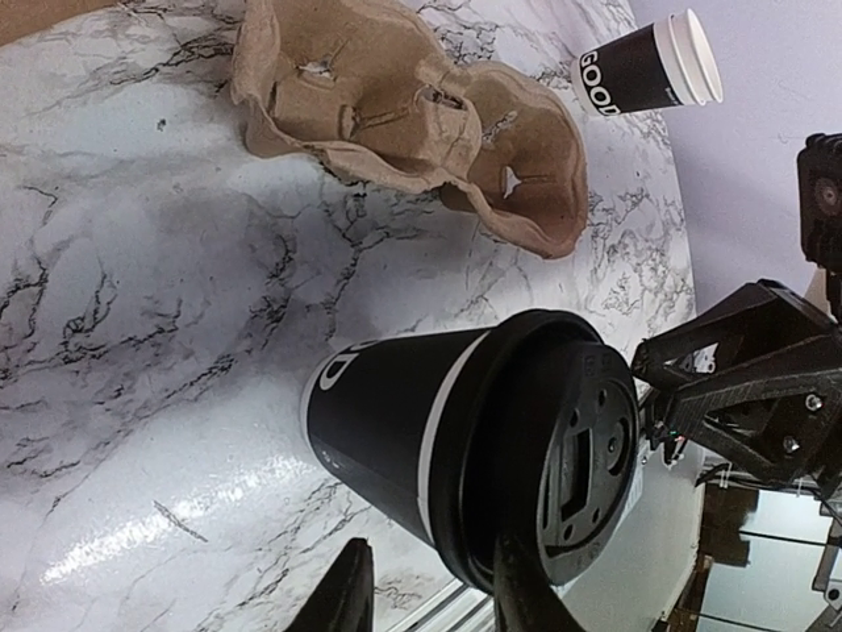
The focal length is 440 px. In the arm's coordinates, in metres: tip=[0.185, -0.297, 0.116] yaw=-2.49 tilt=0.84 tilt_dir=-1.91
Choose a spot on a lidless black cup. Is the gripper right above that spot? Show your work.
Lidless black cup: at (659, 66)
Going straight down, the gripper lands at: (258, 452)
Offset right in the picture: about 0.271 m
Offset up in the picture: about 0.258 m
Picture right, in the arm's axes = (cos(yaw), sin(yaw)) = (cos(-2.49), sin(-2.49)) = (-0.795, -0.606)
Picture up, in the arm's axes = (-sin(yaw), cos(yaw)) = (0.606, -0.795)
Move = offset right * picture right + offset up * picture up = 0.271 * (-0.795, -0.606) + 0.258 * (0.606, -0.795) = (-0.059, -0.369) m
New position = tip + move = (0.185, -0.297) + (-0.059, -0.369) = (0.126, -0.666) m
Distance to move = sqrt((-0.059)^2 + (-0.369)^2) = 0.374 m
Lined up (within 0.02 m)? 0.374 >= 0.02, so no
